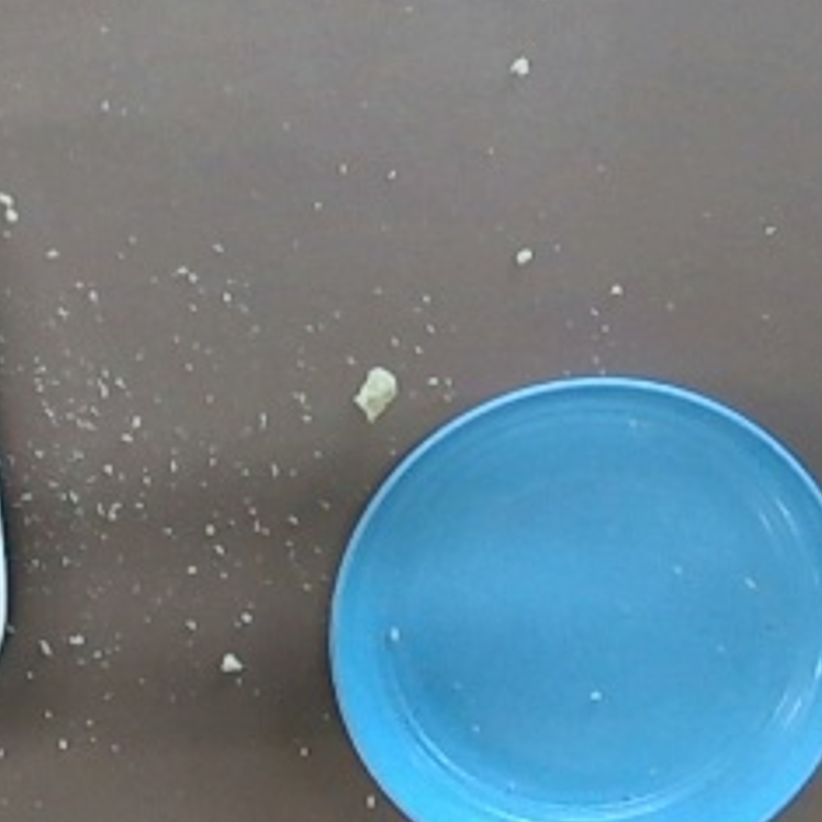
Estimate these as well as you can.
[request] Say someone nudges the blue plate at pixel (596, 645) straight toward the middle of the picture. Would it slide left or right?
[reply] left
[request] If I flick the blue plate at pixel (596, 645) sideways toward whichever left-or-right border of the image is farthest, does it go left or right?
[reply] left
